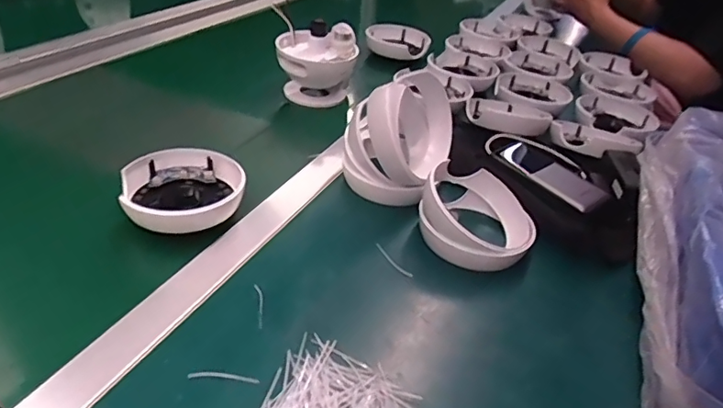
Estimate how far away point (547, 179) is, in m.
0.568
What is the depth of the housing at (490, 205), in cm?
52.6
